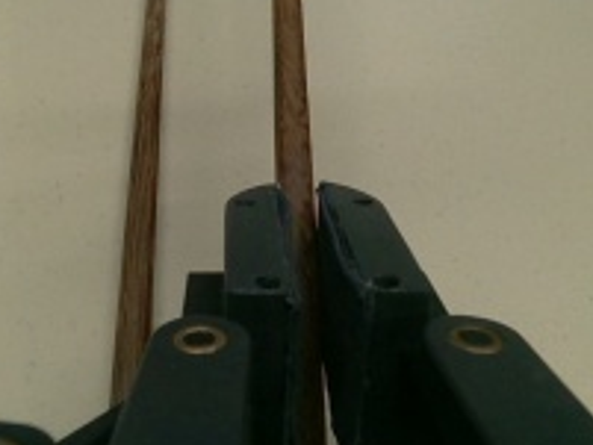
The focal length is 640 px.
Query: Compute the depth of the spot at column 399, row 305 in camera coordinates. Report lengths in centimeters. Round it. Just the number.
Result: 7
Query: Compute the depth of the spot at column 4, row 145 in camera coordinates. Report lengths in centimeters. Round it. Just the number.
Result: 14
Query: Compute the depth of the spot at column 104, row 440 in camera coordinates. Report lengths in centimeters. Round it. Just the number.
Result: 6
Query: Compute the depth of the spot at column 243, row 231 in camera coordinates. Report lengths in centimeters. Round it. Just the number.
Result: 9
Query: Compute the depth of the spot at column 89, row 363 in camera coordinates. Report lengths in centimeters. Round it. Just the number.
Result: 11
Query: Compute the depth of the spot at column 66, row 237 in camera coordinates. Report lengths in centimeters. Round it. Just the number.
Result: 13
